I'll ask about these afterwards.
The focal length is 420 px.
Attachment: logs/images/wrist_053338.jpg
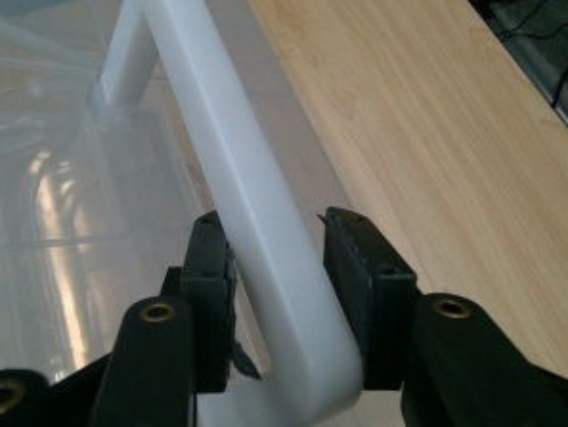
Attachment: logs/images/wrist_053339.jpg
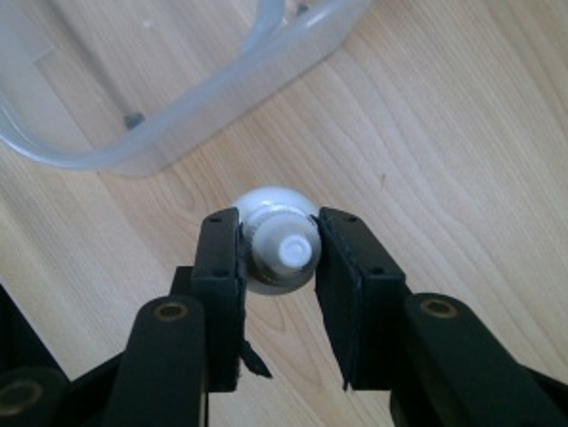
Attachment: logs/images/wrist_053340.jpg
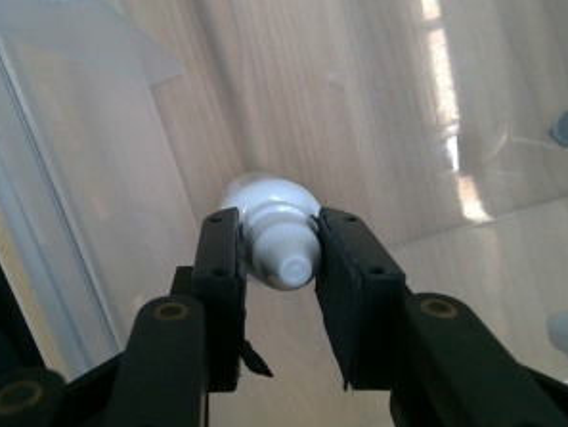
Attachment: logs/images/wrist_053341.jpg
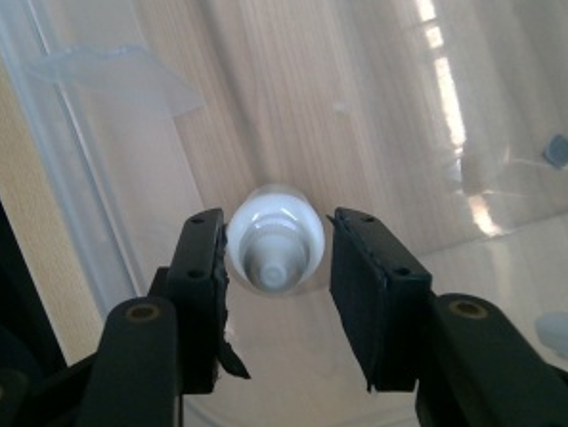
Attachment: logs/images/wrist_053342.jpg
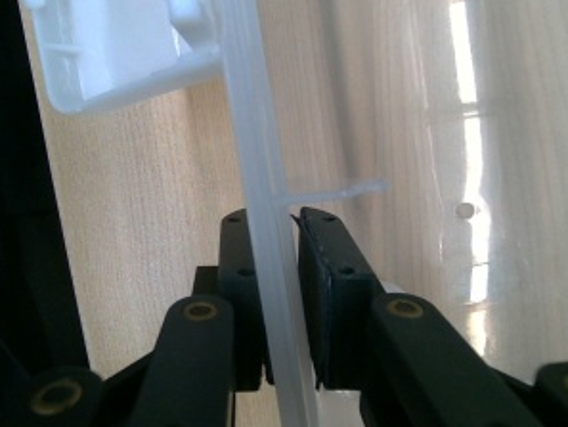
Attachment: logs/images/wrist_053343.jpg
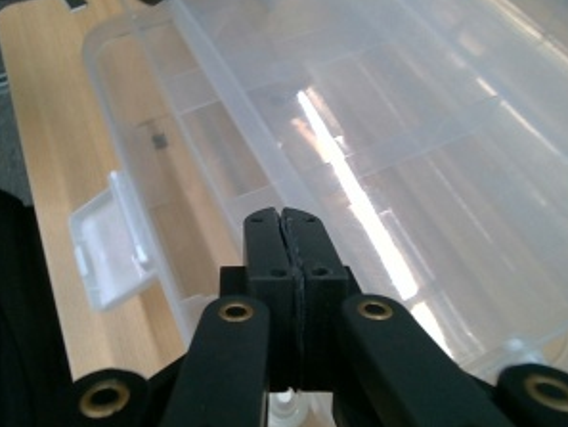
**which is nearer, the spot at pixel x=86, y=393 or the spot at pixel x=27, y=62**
The spot at pixel x=86, y=393

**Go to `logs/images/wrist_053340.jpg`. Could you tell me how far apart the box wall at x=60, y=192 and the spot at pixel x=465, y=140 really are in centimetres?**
16.3 cm

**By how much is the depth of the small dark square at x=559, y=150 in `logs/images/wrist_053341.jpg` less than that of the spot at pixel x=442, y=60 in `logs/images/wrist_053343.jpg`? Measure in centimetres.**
11.2 cm

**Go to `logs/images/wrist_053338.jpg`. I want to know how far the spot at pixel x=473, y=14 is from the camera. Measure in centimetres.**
46.2 cm

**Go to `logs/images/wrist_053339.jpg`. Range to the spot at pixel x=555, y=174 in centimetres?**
27.2 cm

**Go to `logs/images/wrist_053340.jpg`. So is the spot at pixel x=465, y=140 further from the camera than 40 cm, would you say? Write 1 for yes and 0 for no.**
0

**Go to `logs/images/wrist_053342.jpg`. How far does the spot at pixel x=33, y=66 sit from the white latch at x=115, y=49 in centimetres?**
9.2 cm

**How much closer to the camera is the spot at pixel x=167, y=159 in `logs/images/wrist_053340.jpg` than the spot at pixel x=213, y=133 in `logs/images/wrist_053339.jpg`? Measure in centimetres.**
7.8 cm

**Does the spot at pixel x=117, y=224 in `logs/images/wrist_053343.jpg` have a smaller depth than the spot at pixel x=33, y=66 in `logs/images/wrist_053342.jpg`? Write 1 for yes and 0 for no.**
0

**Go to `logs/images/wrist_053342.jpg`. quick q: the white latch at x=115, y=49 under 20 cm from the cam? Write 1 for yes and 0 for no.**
1

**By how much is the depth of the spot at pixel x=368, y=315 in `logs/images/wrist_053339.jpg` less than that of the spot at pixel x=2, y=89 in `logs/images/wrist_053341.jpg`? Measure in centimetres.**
9.4 cm

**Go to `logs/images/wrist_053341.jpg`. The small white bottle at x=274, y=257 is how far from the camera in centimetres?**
9.2 cm

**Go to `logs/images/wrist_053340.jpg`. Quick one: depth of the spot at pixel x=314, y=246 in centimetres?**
9.5 cm

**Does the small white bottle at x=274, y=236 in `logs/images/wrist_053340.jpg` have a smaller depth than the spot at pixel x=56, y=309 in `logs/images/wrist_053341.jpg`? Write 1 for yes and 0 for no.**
1

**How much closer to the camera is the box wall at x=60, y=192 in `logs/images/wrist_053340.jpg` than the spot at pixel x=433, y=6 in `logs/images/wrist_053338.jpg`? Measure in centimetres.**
30.1 cm

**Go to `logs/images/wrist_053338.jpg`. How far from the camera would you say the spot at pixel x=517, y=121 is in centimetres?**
41.4 cm

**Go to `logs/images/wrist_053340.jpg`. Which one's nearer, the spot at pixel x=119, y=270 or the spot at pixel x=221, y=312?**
The spot at pixel x=221, y=312

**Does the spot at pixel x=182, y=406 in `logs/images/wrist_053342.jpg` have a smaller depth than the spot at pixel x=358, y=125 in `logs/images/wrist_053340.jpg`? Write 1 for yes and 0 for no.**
1

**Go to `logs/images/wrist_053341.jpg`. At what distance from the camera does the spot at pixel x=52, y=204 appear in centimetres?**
17.7 cm

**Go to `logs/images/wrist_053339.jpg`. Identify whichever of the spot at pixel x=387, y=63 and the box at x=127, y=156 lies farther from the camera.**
The spot at pixel x=387, y=63

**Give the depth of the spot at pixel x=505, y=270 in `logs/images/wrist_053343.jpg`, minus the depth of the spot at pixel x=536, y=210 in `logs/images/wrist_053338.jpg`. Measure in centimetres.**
-14.8 cm

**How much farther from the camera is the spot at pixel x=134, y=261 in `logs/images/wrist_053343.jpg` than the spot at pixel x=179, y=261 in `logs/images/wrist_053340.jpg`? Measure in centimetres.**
5.7 cm

